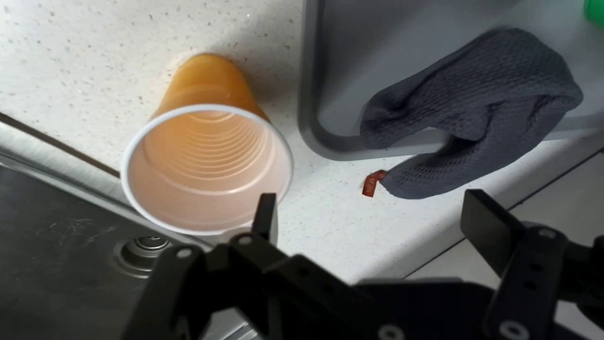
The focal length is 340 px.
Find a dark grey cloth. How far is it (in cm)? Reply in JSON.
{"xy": [476, 99], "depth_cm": 27.2}
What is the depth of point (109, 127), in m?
0.285
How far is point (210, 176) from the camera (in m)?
0.245
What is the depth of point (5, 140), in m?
0.272
